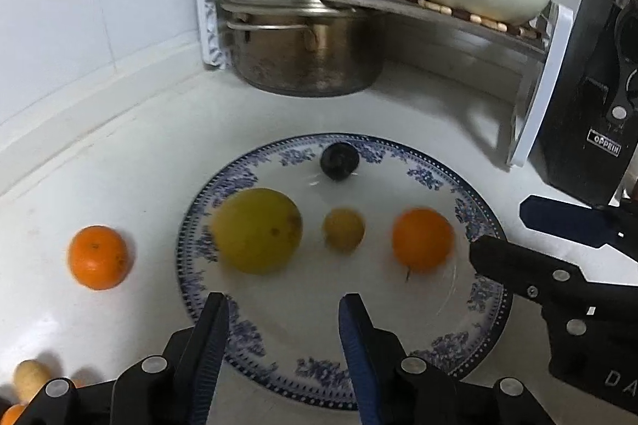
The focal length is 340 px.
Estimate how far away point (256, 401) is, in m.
0.147
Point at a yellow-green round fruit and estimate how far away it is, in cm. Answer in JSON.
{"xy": [343, 226], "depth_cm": 20.0}
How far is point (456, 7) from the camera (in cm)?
21.5
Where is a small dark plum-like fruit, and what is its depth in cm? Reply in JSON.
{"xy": [340, 157], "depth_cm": 24.3}
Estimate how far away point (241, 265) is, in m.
0.177
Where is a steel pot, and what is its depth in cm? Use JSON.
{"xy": [292, 45], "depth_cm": 31.6}
